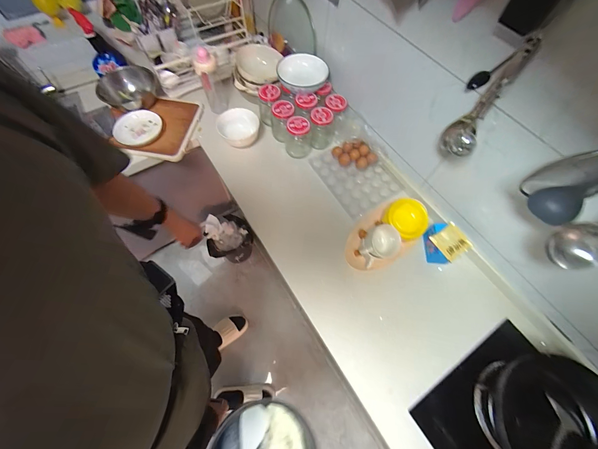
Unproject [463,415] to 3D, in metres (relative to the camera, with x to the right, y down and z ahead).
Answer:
(0.403, 0.468, 0.624)

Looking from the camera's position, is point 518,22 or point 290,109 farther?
point 290,109

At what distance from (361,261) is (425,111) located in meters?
0.48

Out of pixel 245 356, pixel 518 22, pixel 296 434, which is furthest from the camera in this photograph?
pixel 245 356

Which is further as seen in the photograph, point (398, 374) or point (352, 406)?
point (352, 406)

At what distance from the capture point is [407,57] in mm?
706

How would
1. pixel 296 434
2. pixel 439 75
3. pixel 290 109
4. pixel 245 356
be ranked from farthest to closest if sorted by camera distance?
1. pixel 245 356
2. pixel 290 109
3. pixel 439 75
4. pixel 296 434

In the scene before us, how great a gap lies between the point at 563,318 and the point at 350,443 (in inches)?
41.94

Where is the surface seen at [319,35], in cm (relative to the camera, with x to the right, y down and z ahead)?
(7.8, -71.1, 95.8)

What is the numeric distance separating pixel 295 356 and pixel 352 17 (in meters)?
1.48

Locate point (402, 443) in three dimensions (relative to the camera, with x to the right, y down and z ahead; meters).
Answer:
(0.250, 0.528, 0.614)

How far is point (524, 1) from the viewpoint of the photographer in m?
0.43

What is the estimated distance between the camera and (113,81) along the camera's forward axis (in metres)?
1.01

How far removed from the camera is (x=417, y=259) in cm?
81.0

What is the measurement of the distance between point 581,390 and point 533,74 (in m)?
0.67

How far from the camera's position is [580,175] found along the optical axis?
470mm

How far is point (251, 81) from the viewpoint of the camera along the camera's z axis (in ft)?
3.20

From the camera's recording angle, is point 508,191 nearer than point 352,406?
Yes

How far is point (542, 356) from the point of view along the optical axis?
1.957ft

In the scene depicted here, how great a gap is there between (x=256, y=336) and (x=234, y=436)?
36.17 inches

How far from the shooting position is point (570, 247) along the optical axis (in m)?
0.51

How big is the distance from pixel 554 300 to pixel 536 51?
0.59 m

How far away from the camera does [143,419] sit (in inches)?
10.32
